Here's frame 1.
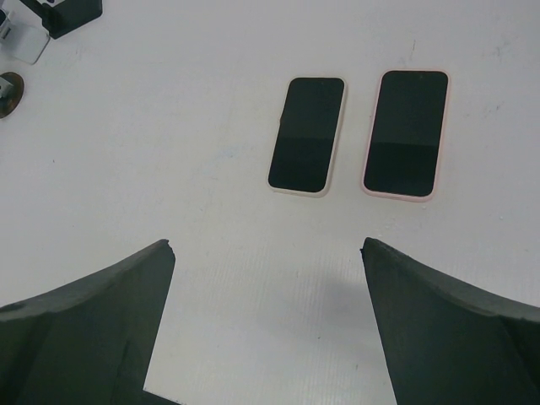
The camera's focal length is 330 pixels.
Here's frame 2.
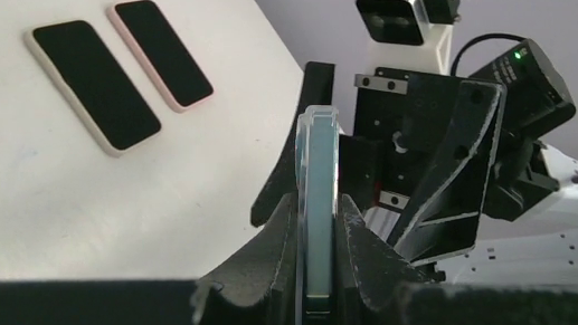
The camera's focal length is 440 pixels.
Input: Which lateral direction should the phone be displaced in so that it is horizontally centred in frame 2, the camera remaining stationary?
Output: right
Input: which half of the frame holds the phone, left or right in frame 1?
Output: right
